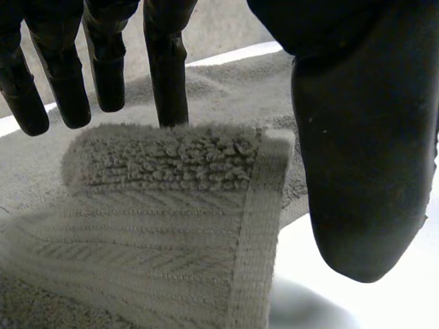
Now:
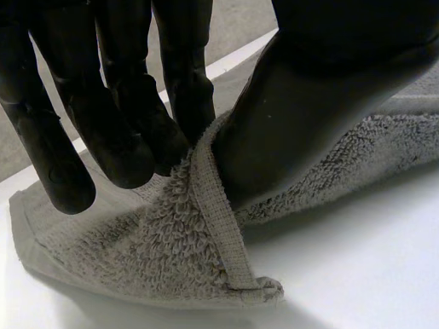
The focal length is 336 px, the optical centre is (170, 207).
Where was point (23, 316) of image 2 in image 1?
out of view
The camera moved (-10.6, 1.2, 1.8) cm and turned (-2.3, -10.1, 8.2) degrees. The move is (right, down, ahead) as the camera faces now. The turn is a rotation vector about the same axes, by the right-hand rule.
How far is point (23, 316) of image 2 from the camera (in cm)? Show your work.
Match in image 1: out of view, so can't triangulate
Estimated depth ≈ 24.1 cm
